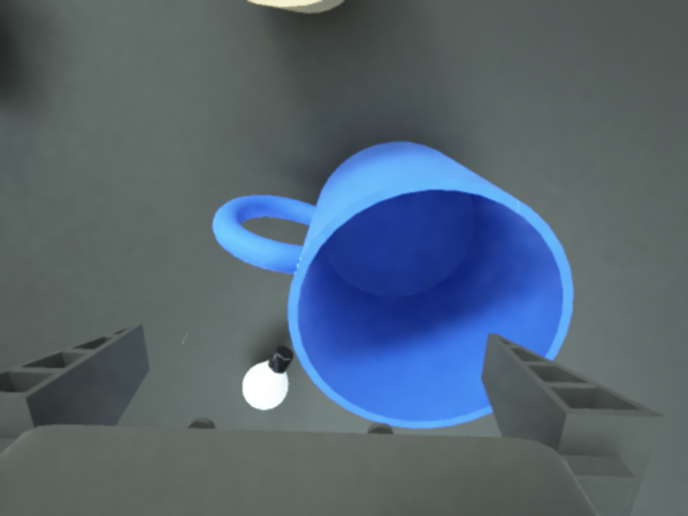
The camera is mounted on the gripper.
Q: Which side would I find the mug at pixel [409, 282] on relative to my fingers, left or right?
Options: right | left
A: right
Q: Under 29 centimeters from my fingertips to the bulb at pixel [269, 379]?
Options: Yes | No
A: Yes
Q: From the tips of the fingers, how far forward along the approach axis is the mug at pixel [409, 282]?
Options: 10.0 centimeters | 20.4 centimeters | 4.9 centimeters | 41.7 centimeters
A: 10.0 centimeters
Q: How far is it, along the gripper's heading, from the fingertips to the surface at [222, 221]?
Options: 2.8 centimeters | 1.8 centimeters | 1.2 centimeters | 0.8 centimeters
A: 2.8 centimeters
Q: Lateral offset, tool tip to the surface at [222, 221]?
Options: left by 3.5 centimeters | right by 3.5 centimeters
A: left by 3.5 centimeters
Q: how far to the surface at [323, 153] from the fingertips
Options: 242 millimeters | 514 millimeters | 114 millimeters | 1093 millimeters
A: 114 millimeters
